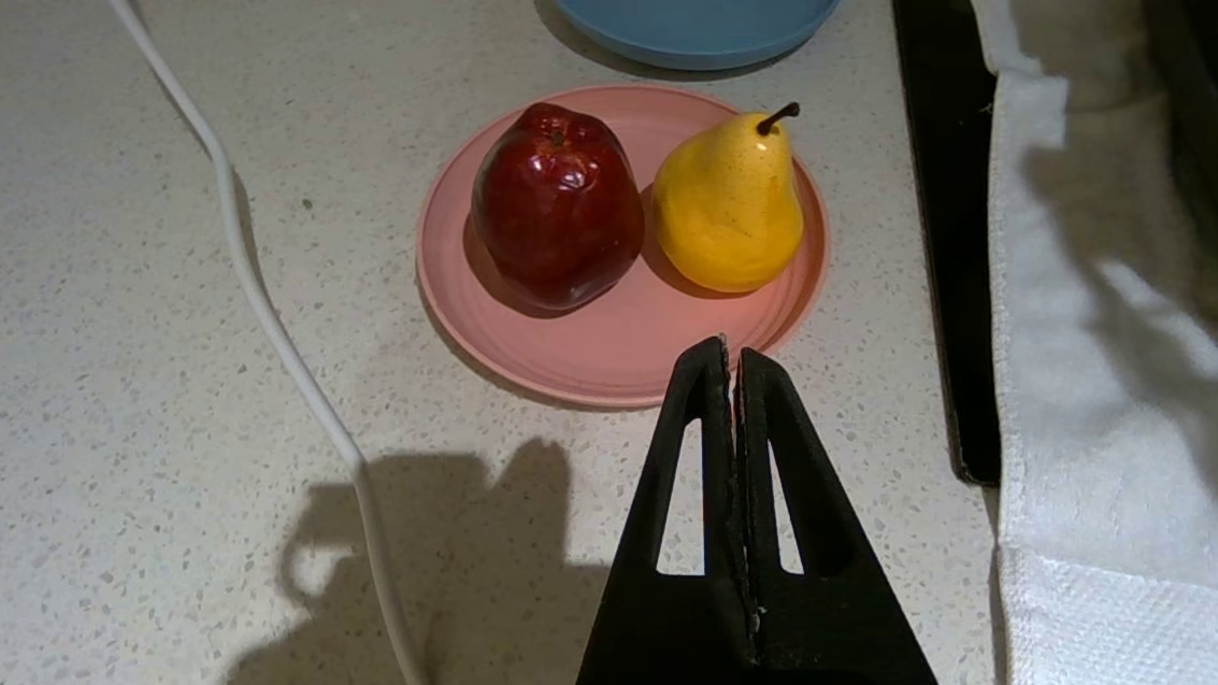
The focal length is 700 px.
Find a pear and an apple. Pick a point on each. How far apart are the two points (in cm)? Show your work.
Pear: pixel (727, 208), depth ≈ 29.3 cm
Apple: pixel (555, 195), depth ≈ 27.2 cm
Difference in the image plane ≈ 6.9 cm
Depth difference = 29.3 − 27.2 = 2.1 cm
Straight-line distance = √(difference in the image plane² + depth difference²) = √(6.9² + 2.1²) = 7.2 cm
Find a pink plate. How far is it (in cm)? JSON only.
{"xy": [593, 356], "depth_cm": 32.4}
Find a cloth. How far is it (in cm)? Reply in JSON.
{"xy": [1172, 415], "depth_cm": 31.5}
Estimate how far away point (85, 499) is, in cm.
28.7
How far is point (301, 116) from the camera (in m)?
0.395
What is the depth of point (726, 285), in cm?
32.6
